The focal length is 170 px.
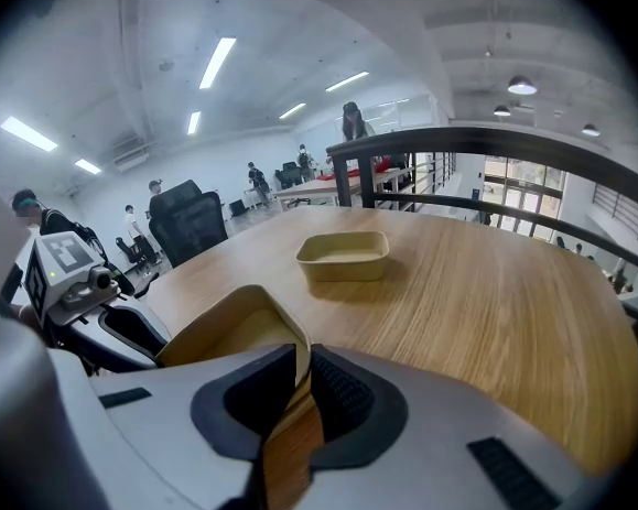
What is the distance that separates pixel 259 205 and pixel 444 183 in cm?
543.1

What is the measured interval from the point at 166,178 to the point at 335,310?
5860mm

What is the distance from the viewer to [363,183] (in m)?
0.702

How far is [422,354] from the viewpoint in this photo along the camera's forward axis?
158 millimetres

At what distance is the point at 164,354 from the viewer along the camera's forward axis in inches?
4.67

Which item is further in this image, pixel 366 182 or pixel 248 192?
pixel 248 192

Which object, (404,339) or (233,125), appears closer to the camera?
(404,339)

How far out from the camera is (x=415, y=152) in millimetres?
486

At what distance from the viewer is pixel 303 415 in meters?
0.129

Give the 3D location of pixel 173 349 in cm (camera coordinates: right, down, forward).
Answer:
(-15.5, 10.1, 12.5)

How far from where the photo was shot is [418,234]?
1.260 ft

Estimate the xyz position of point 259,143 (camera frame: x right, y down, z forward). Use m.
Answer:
(-1.907, -3.716, 4.745)

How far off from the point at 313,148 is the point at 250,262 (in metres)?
6.023

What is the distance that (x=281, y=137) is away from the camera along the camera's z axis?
5096 mm

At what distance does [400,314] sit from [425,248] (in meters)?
0.192

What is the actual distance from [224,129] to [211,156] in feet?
3.245

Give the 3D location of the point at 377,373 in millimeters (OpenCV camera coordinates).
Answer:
(29, 56, 66)

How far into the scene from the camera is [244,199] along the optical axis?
497.3cm

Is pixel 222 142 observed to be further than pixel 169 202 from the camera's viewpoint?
Yes

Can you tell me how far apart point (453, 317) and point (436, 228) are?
0.287 m

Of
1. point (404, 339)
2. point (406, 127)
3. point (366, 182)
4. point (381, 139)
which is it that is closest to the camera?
point (404, 339)

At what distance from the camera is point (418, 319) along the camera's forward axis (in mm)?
198

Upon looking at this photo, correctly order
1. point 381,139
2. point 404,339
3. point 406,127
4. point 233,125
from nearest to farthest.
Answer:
point 404,339, point 381,139, point 406,127, point 233,125
